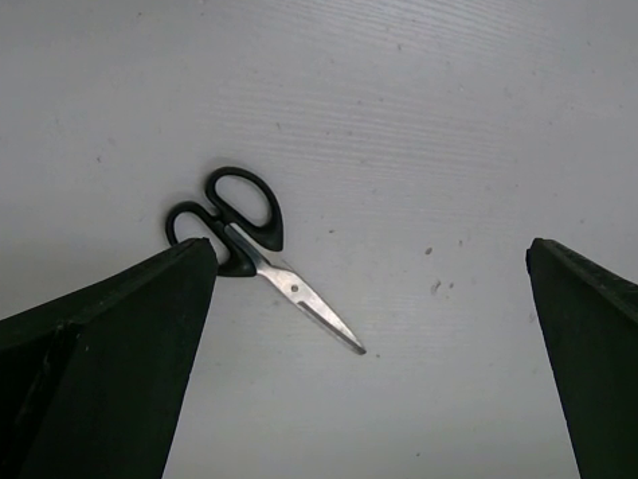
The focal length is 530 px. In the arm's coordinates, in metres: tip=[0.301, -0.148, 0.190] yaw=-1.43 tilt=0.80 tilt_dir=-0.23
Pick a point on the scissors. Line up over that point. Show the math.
Scissors: at (234, 230)
Where the gripper would land: (278, 176)
Gap right in the picture: about -0.028 m
Gap up in the picture: about -0.030 m
Picture right, in the arm's axes = (cos(yaw), sin(yaw)) = (cos(-1.43), sin(-1.43)) = (0.140, -0.990)
Picture up, in the arm's axes = (-sin(yaw), cos(yaw)) = (0.990, 0.140)
Move = gap right * picture right + gap up * picture up = -0.028 * (0.140, -0.990) + (-0.030) * (0.990, 0.140) = (-0.034, 0.024) m
Target = tip + move = (0.301, -0.148) + (-0.034, 0.024) = (0.267, -0.124) m
Length of the move = sqrt((-0.034)^2 + 0.024^2) = 0.042 m
Already lined up (within 0.02 m)? 0.042 >= 0.02, so no
